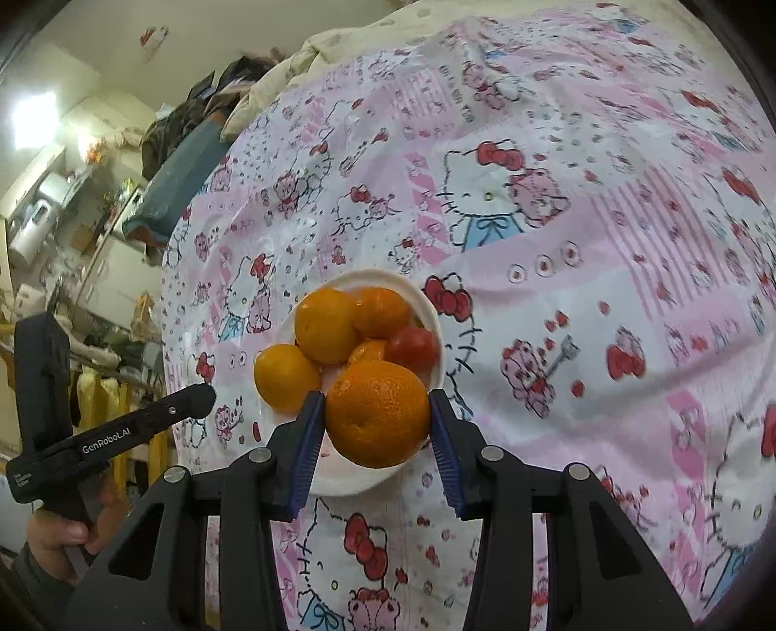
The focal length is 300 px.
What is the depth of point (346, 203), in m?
0.32
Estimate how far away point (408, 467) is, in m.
0.20
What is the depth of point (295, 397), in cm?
24.5
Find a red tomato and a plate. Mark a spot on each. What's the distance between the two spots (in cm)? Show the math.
Red tomato: at (413, 349), depth ≈ 19.0 cm
Plate: at (338, 476), depth ≈ 20.7 cm
Difference across the image ≈ 11.4 cm
Depth difference = 20.7 - 19.0 = 1.7 cm
Straight-line distance = √(difference across the image² + depth difference²) = √(11.4² + 1.7²) = 11.5 cm
